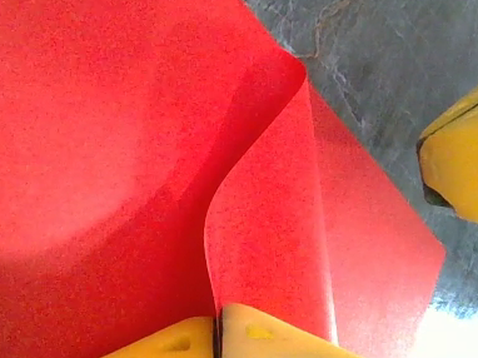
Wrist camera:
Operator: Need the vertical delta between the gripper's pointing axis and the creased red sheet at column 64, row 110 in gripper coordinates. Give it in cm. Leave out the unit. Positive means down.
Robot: -4.2
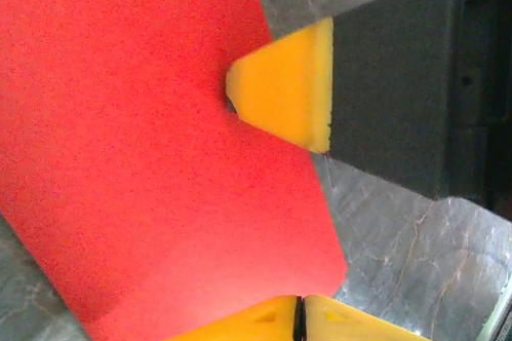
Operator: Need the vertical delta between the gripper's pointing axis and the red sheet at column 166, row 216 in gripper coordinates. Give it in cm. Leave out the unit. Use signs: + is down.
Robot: -1.0
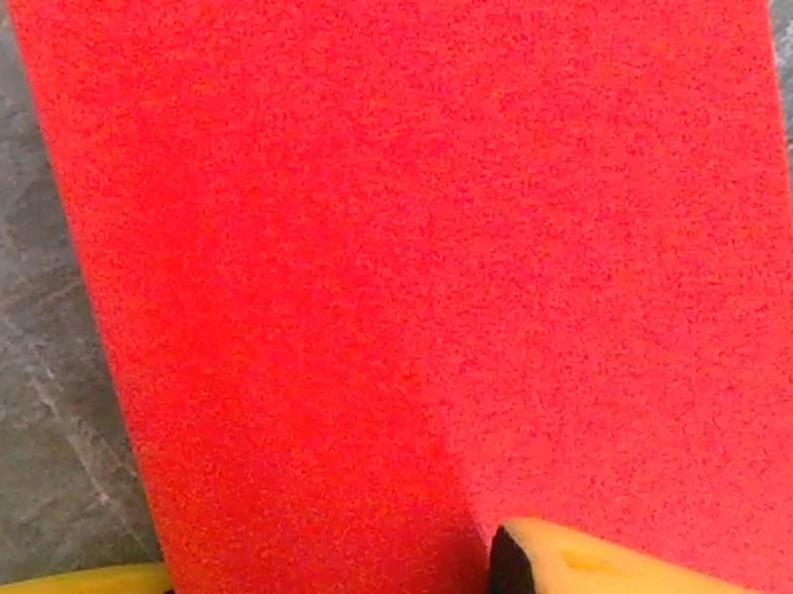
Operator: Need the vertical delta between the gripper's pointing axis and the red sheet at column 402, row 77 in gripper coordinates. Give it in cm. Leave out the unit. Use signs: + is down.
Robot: -5.3
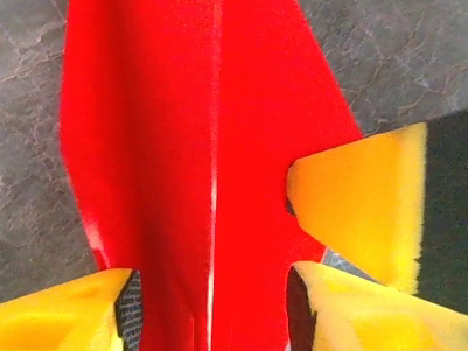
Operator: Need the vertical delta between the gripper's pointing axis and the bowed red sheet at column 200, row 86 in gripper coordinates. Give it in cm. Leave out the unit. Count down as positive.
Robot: -2.4
